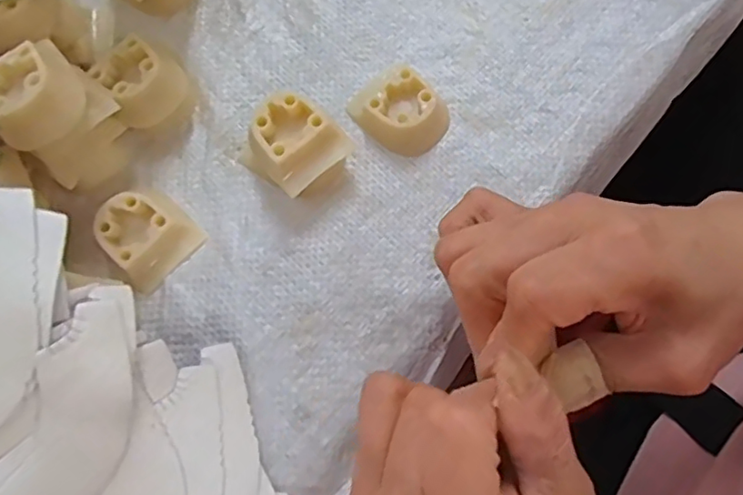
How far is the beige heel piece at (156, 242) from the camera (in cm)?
27.3
